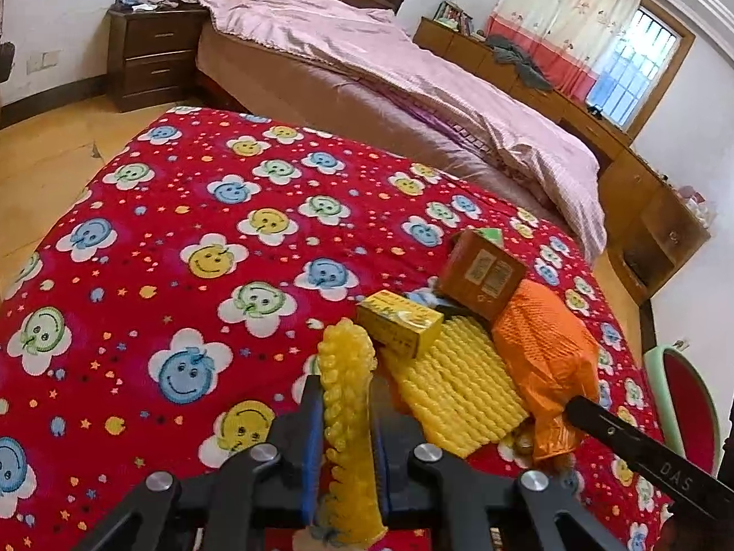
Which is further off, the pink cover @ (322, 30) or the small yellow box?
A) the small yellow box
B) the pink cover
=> B
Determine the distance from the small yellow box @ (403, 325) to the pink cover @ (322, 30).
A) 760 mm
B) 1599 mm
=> B
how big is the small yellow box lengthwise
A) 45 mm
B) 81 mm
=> A
